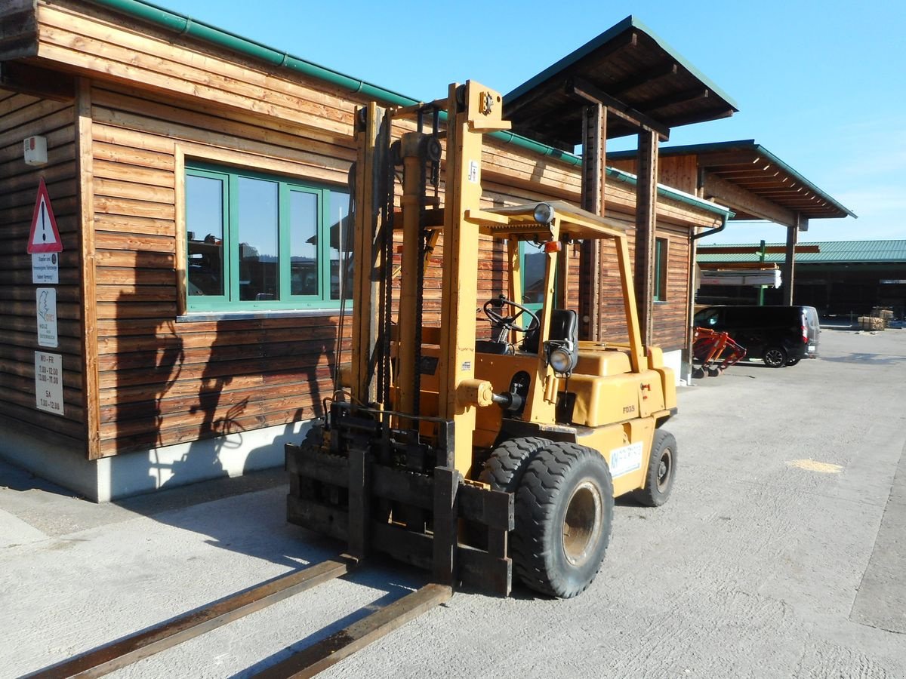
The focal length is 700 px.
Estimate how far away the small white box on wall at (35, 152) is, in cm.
629.3
